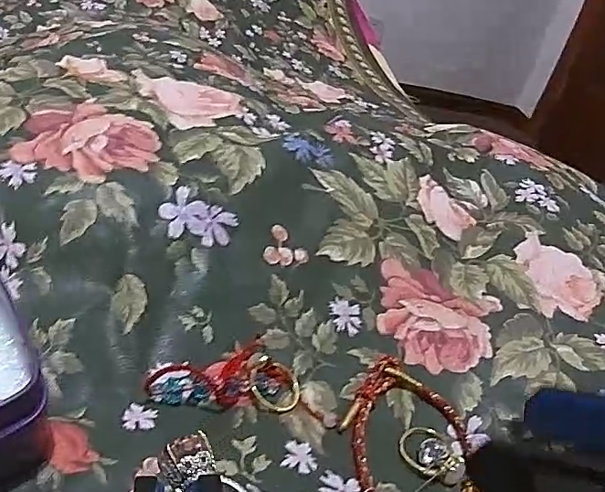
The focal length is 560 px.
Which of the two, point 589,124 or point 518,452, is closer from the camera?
point 518,452

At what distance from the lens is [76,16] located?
483 mm

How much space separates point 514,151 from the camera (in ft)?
1.062

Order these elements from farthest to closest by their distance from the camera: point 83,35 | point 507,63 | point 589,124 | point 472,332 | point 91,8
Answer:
point 507,63
point 589,124
point 91,8
point 83,35
point 472,332

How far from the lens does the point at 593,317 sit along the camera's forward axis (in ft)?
0.726

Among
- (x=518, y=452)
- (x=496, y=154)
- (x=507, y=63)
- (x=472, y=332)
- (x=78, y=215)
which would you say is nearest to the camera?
(x=518, y=452)

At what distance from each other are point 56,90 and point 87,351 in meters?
0.132

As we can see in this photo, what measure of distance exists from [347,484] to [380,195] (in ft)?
0.440

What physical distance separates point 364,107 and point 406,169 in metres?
0.354

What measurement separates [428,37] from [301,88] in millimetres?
1471

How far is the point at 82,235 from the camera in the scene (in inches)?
7.15

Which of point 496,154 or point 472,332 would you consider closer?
point 472,332

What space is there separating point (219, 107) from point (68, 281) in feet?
0.428

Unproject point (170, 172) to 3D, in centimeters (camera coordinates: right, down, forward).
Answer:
(-4.9, -2.8, 20.7)

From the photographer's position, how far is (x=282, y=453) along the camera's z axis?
16.1 cm

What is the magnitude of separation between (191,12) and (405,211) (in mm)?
446

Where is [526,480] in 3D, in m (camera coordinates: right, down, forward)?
(0.061, 0.057, 0.129)

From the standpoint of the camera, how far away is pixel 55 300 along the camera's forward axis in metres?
0.171

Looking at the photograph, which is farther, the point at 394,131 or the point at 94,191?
the point at 394,131

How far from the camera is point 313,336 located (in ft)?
0.664

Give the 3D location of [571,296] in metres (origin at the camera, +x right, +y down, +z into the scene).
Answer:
(0.121, 0.017, 0.231)

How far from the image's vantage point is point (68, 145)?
202 millimetres

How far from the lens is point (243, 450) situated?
15.8cm
